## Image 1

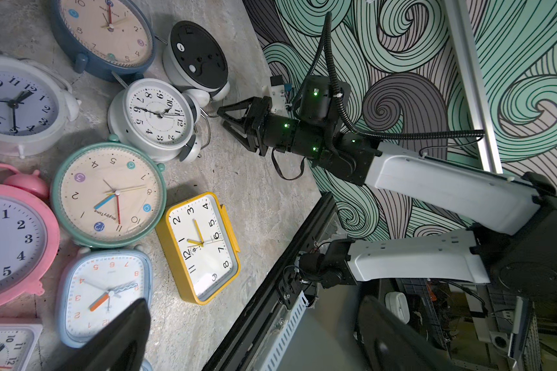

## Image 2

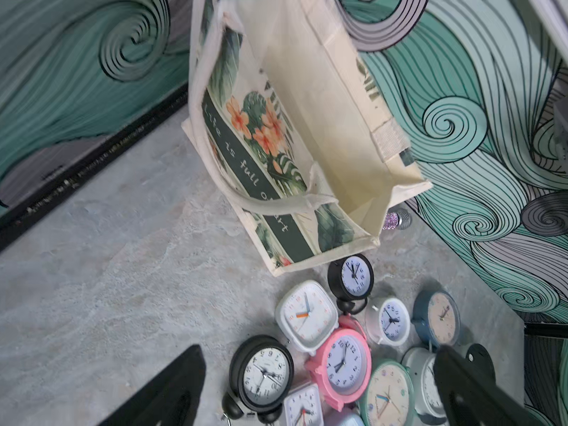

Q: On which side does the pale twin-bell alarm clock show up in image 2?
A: right
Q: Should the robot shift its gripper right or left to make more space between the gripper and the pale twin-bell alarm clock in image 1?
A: right
